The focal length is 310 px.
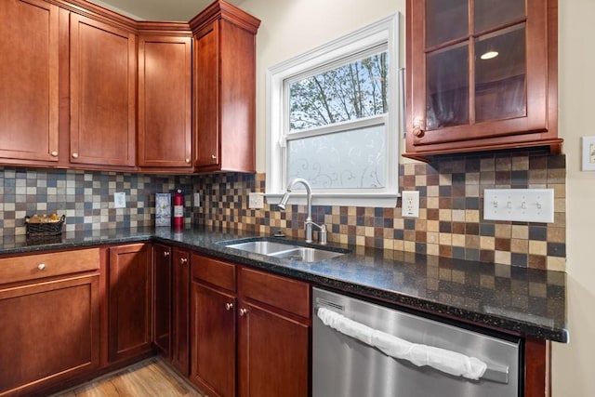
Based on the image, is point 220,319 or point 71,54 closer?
point 220,319

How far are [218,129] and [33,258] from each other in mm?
1260

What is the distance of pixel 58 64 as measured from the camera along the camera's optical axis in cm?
196

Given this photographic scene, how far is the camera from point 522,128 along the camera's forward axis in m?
0.94

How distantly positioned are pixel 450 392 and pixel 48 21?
2.74m

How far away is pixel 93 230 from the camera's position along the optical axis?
2408 millimetres

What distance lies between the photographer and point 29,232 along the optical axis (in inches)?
79.3

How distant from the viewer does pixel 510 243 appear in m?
1.21

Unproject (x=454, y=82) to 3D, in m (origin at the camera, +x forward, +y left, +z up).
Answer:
(1.10, -0.55, 0.41)

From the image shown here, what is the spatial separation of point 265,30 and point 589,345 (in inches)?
94.5

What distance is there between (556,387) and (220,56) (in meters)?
2.37

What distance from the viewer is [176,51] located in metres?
2.32

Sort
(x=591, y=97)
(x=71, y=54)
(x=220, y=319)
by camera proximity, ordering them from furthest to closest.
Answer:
1. (x=71, y=54)
2. (x=220, y=319)
3. (x=591, y=97)

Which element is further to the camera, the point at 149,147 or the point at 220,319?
the point at 149,147

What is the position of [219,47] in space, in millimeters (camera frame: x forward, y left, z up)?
(2082, 519, 1007)

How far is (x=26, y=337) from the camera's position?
1681 mm

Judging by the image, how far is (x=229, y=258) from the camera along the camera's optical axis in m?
1.48

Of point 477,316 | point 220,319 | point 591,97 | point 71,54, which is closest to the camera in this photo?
point 477,316

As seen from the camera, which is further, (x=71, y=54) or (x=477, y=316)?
(x=71, y=54)

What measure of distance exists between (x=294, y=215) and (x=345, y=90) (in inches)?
33.2

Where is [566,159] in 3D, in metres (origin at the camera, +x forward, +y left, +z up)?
(1.10, -0.95, 0.14)

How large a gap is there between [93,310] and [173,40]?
1.93m

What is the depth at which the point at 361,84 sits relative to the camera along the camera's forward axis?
1.85 meters
